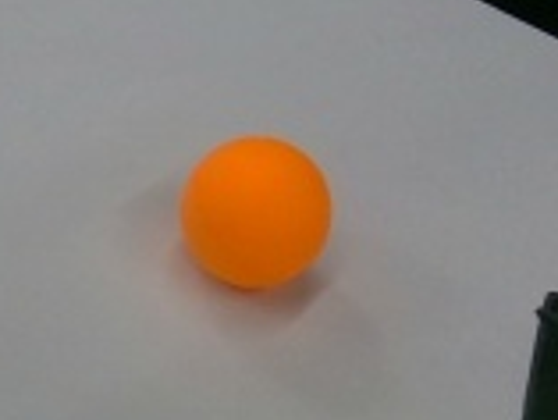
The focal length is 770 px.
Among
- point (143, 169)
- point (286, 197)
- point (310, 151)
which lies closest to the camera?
point (286, 197)

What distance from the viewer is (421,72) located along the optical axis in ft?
1.099

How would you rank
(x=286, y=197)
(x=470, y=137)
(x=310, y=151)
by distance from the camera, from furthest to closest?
(x=470, y=137)
(x=310, y=151)
(x=286, y=197)

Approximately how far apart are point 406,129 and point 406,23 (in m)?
0.084

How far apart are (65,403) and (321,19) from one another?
0.226 metres

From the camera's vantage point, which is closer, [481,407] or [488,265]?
[481,407]

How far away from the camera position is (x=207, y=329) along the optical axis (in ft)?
0.666

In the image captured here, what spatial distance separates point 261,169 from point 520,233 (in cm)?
11.1

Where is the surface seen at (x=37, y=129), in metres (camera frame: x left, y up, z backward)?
(0.079, 0.027, -0.245)

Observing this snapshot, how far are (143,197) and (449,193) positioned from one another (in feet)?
0.346

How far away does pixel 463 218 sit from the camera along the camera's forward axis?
269mm

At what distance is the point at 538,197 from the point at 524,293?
5.2 centimetres

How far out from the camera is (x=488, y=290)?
0.808 feet

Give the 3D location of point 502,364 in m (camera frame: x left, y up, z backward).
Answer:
(-0.060, -0.043, -0.224)

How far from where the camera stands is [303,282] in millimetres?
226

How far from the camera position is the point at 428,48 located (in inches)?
13.93

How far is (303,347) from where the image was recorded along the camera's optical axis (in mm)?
208

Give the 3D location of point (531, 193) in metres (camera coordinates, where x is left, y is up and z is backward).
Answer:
(-0.084, 0.004, -0.290)

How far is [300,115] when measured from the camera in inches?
11.41

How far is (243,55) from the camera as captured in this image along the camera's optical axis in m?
0.312

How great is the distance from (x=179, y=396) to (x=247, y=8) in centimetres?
20.3

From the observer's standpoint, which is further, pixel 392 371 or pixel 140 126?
pixel 140 126
